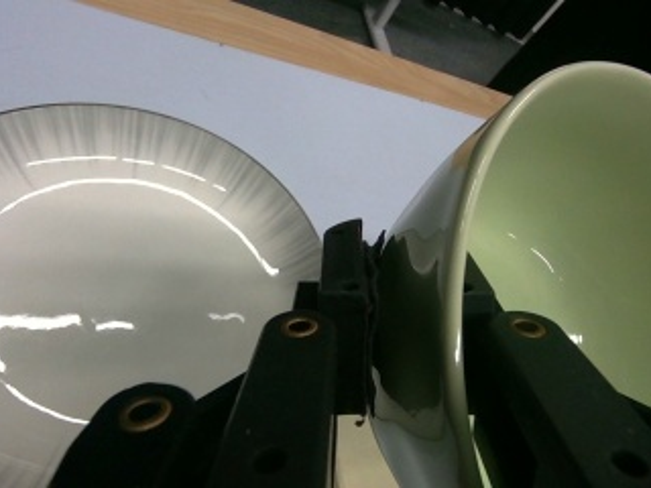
the bowl at (607,253) depth value:
17 cm
the spot at pixel (458,55) depth beyond the plate at (88,285):
186 cm
the spot at pixel (523,66) depth from viewpoint:
144 cm
the spot at pixel (57,169) distance from viewpoint:
22 cm
the bowl at (607,253) to the plate at (88,285) dist:
22 cm
the spot at pixel (442,257)-the spot at pixel (639,358) closer to camera:
the spot at pixel (442,257)
the spot at pixel (35,383) or the spot at pixel (265,198) in front:
the spot at pixel (35,383)
the spot at pixel (442,257) → the spot at pixel (523,66) length:
162 cm
